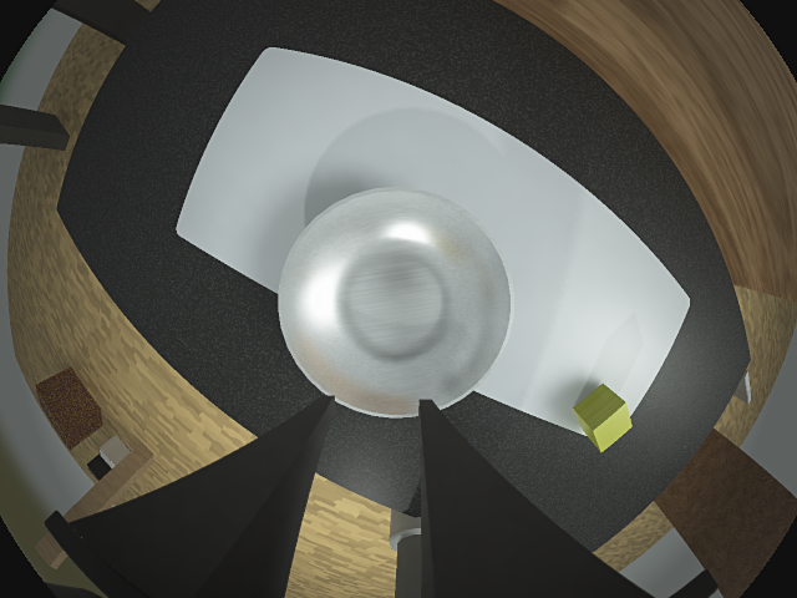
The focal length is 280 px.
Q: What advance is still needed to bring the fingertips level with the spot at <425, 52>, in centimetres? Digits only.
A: 15.7
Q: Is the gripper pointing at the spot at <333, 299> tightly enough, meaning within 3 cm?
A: No
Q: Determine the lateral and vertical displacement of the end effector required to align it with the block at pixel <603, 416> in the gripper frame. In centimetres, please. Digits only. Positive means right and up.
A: [20.8, -10.8]
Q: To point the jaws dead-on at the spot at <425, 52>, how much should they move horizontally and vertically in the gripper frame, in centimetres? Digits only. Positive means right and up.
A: [2.6, 23.2]
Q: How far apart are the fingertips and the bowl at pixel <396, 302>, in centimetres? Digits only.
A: 14.5
